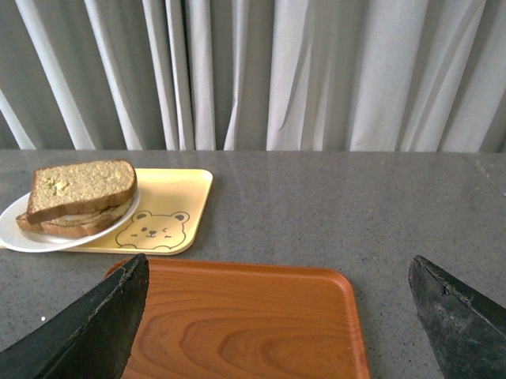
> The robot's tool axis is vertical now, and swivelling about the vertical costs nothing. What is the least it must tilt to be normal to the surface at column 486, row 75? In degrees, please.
84
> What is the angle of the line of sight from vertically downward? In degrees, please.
57
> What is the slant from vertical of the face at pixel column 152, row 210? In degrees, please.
89
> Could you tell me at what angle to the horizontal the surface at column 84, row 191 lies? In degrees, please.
11
